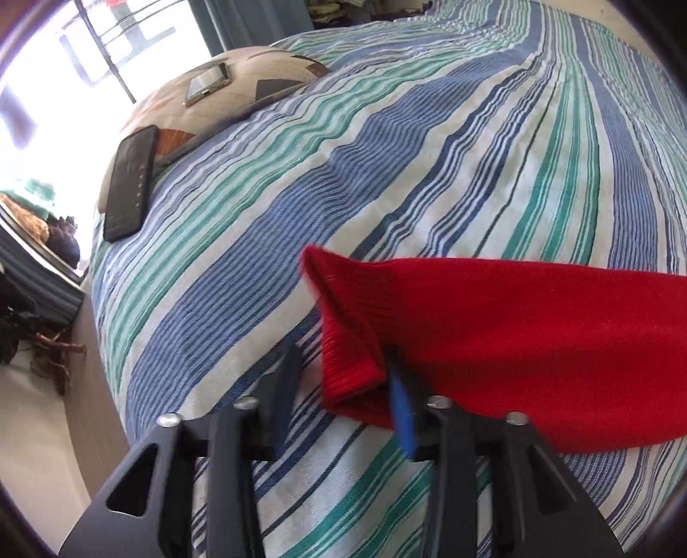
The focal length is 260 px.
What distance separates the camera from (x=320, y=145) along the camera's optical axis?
0.186m

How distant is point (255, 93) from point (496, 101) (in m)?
0.277

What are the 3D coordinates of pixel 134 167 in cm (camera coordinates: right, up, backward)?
(-26.5, 15.1, -24.0)

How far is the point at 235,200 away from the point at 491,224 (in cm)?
16.6

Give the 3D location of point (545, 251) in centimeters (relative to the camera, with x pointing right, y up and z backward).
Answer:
(10.6, 1.7, -10.6)

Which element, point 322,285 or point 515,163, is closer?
point 322,285

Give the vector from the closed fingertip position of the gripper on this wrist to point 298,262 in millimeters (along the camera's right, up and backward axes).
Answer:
(-21, 47, -6)

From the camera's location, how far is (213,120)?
0.840 feet

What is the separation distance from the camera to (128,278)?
0.167 meters

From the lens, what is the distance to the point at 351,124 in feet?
0.626

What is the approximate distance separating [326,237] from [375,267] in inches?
1.64

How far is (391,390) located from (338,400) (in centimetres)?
2.1

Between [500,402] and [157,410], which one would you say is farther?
[157,410]

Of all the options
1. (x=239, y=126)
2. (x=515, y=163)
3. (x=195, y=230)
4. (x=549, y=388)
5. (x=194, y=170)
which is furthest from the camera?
(x=239, y=126)

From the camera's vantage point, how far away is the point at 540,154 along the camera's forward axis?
13.2 cm

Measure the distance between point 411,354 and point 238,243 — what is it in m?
0.115

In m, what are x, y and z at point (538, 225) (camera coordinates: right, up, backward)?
(0.109, 0.033, -0.114)

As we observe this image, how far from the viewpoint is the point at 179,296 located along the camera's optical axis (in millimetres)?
141

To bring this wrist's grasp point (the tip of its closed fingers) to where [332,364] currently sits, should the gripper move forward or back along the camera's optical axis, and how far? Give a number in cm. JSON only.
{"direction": "back", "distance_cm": 3.1}

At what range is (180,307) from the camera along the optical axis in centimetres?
13.7

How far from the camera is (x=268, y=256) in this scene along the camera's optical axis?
14.2cm

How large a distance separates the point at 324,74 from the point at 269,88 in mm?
74

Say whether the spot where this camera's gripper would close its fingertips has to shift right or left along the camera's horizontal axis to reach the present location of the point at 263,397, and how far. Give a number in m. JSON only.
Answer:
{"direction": "left", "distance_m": 0.025}

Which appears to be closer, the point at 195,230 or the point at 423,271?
the point at 423,271

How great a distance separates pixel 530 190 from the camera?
4.87 inches

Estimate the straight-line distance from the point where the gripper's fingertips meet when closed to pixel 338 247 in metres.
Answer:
0.054

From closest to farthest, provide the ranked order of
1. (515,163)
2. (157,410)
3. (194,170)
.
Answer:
(157,410) < (515,163) < (194,170)
